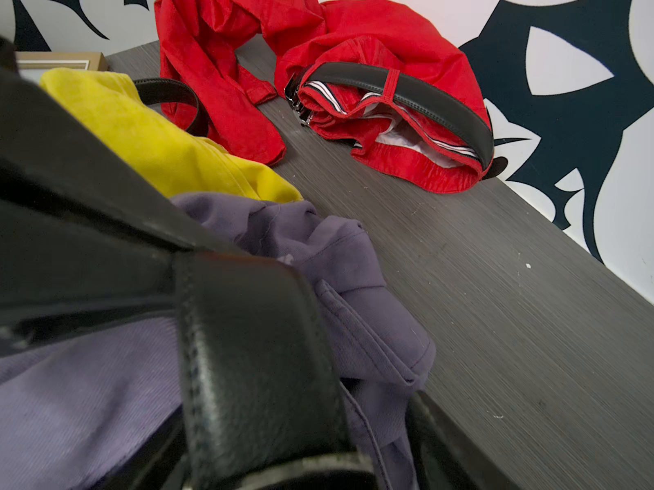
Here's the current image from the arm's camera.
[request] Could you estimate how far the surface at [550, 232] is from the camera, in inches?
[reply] Looks like 17.7 inches.
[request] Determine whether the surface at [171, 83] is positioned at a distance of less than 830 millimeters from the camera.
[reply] Yes
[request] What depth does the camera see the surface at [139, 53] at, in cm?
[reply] It's 48.6 centimeters away.
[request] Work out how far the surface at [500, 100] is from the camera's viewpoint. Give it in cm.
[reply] 46.2 centimeters.
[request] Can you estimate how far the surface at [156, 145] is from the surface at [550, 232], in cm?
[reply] I get 54.7 centimeters.
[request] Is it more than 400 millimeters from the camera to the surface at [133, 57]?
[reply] Yes
